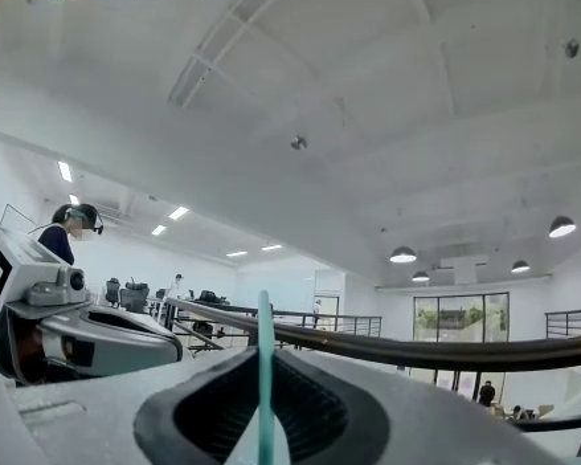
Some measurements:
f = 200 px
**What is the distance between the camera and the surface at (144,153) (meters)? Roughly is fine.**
Depth: 2.06m.

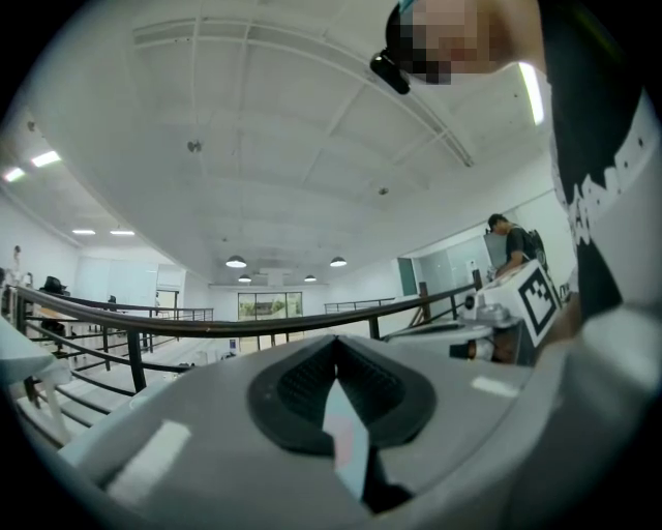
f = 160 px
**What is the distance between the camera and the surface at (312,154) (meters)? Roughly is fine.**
Depth: 2.79m.

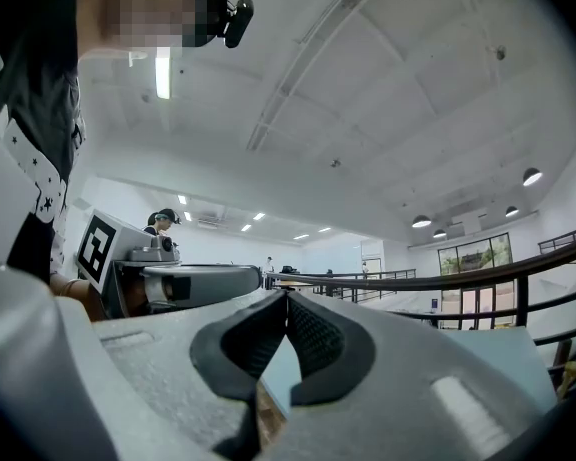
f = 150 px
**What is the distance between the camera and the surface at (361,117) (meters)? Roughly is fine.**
Depth: 2.37m.

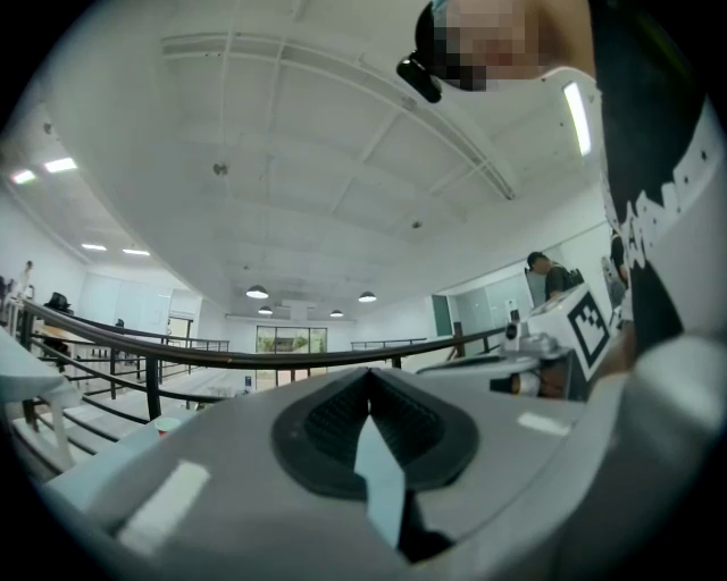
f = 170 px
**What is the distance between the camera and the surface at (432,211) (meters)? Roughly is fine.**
Depth: 3.80m.

